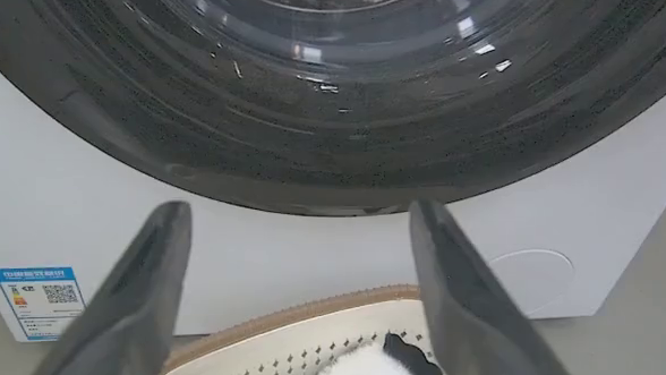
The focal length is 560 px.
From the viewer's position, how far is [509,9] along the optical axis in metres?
0.36

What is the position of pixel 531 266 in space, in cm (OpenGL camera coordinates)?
(18.9, -7.7, -53.8)

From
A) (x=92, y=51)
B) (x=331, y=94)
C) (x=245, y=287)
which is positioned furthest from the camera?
(x=245, y=287)

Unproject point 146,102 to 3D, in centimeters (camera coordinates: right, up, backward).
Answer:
(-11.6, 5.2, -33.7)

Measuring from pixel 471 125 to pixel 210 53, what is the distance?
0.582 feet

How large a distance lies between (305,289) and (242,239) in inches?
3.51

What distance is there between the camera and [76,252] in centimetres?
45.5

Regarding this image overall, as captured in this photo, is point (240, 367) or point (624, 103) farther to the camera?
point (240, 367)

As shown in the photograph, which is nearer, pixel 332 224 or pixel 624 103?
pixel 624 103

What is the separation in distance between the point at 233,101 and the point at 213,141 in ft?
0.10

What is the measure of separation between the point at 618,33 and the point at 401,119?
0.14 meters

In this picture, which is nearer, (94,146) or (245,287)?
(94,146)

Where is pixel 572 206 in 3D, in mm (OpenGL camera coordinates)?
(207, -17, -486)

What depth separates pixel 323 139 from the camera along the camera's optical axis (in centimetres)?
36.9

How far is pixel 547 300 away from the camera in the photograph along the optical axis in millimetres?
580

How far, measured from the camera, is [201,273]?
1.604 feet

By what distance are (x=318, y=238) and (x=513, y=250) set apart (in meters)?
0.18

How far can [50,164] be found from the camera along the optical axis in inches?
15.48

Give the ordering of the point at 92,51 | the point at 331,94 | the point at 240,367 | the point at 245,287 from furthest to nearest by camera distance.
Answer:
the point at 245,287 → the point at 240,367 → the point at 331,94 → the point at 92,51

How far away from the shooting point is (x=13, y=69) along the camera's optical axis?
309 mm

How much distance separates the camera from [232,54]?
1.164 feet

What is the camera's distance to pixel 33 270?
466 millimetres
